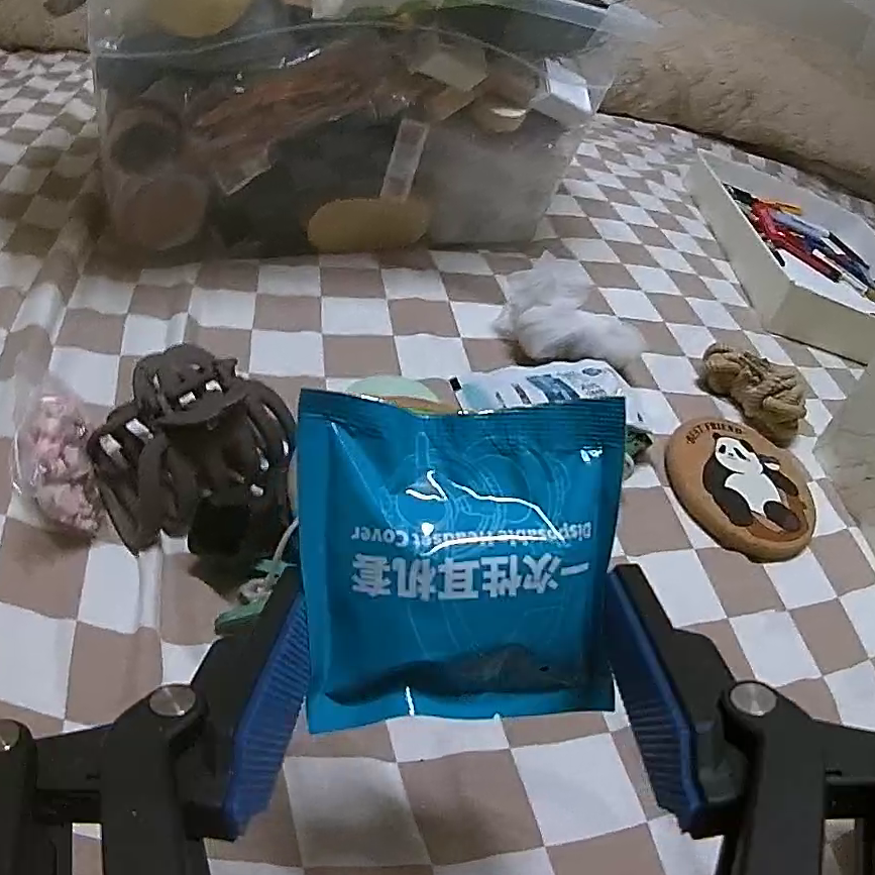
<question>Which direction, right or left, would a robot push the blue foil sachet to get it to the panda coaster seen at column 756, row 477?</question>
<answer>right</answer>
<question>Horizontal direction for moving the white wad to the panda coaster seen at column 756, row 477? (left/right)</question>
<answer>right</answer>
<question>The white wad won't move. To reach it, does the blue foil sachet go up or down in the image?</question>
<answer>up</answer>
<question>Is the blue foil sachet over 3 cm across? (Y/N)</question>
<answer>Y</answer>
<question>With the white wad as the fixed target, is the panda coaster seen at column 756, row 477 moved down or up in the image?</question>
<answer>up</answer>
